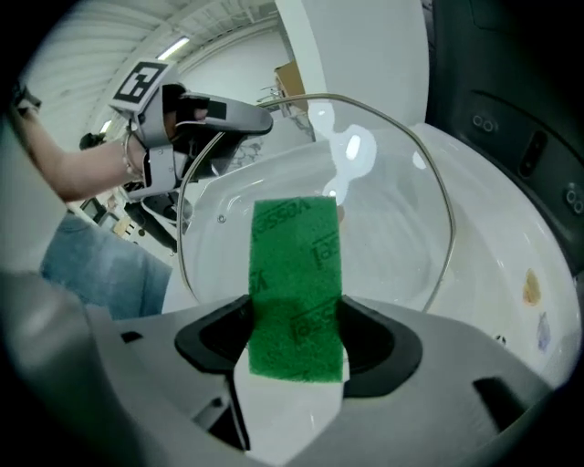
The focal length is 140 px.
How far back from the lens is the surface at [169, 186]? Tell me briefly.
0.115 m or so.
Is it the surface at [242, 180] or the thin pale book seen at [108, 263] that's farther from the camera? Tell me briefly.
I don't see the thin pale book anywhere in the frame.
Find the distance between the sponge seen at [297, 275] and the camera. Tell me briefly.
Roughly 0.099 m from the viewpoint.
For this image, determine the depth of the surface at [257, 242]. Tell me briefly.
Looks like 0.103 m.
